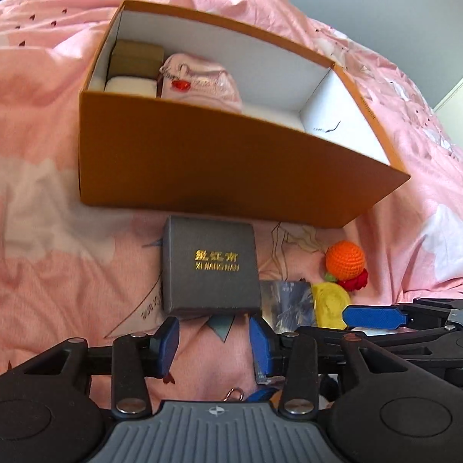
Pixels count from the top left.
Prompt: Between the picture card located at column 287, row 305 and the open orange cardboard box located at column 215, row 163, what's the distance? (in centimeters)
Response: Around 13.3 centimeters.

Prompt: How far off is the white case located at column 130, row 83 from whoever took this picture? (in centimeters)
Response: Around 26.5 centimeters.

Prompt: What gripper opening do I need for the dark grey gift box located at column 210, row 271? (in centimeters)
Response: Around 7.7 centimeters.

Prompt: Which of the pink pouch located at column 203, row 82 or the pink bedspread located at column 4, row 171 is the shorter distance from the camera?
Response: The pink bedspread.

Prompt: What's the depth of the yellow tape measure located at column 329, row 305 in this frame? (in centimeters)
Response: Around 25.9 centimeters.

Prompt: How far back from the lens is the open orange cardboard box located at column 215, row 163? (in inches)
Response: Around 7.8 inches.

